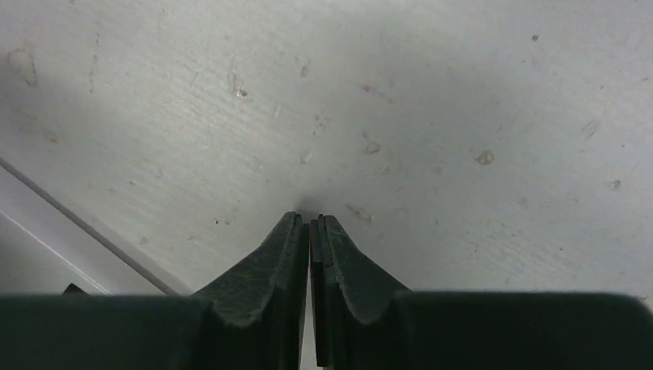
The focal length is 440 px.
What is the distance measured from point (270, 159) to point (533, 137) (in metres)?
0.085

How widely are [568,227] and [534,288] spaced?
0.025m

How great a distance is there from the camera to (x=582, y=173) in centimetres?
14.3

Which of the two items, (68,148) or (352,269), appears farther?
(68,148)

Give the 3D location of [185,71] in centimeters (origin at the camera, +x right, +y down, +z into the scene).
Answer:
(-4.5, -3.6, 13.8)

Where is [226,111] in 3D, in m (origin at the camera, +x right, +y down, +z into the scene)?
(-0.033, -0.024, 0.142)

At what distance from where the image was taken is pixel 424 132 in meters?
0.141

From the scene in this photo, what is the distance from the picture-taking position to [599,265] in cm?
15.4

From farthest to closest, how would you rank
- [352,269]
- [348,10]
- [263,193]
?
[263,193]
[348,10]
[352,269]

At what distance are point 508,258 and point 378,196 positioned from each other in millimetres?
51

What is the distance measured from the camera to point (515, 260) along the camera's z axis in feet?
0.506

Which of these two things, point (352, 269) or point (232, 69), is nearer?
point (352, 269)

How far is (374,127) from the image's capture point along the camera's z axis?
5.56 inches

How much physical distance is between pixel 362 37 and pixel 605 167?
0.088 metres

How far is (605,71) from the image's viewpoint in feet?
0.433

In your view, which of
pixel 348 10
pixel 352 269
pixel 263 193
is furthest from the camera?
pixel 263 193

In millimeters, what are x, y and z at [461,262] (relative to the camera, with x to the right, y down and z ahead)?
(47, 27, 156)

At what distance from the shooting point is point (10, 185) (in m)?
0.150

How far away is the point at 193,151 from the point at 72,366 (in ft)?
0.399

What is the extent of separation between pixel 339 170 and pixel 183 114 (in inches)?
2.16

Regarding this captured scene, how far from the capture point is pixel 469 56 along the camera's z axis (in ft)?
0.434

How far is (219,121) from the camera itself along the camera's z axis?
0.468 feet
